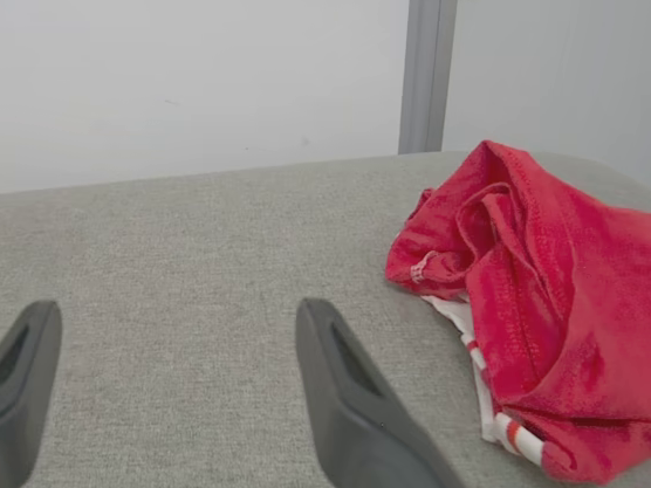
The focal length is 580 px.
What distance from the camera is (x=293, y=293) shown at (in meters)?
0.32

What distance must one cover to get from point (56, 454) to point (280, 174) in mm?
280

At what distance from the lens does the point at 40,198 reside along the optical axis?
1.353ft

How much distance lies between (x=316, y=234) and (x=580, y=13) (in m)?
0.50

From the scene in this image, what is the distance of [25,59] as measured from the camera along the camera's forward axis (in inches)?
20.95

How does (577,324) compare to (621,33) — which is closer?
(577,324)

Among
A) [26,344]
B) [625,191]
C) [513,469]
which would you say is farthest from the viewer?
[625,191]

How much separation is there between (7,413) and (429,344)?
0.24 metres

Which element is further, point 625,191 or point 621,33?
point 621,33

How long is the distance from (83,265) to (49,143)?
31.7 centimetres

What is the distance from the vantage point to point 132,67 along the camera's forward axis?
22.32 inches

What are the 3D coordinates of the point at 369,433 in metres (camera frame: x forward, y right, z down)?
(0.081, 0.005, 0.025)

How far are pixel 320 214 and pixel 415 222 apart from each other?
0.09m

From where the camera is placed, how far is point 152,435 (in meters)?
0.24

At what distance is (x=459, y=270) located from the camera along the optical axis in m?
0.31

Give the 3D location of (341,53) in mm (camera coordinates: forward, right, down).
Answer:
(617, 16, -197)

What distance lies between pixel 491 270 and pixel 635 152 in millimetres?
620

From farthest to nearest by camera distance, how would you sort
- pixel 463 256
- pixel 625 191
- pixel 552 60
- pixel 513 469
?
pixel 552 60 → pixel 625 191 → pixel 463 256 → pixel 513 469

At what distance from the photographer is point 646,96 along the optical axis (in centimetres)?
78.1

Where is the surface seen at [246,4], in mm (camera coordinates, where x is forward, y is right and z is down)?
(567, -75, -238)

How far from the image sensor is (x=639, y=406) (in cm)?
24.5

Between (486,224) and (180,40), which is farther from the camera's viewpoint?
(180,40)

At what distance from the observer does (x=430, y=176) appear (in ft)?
1.49
